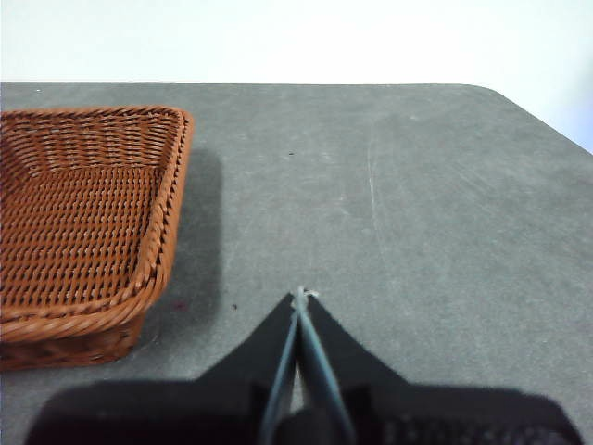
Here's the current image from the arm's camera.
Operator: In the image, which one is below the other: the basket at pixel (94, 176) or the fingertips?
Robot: The fingertips appear below the basket at pixel (94, 176) in the image.
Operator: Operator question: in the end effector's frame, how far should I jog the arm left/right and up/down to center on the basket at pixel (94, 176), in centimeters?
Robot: The gripper should go 20.2 cm to the left and 3.4 cm down.
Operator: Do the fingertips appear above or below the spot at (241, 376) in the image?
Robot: The fingertips appear above the spot at (241, 376) in the image.
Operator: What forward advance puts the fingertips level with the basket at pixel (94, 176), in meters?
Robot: The basket at pixel (94, 176) is 0.288 m ahead.
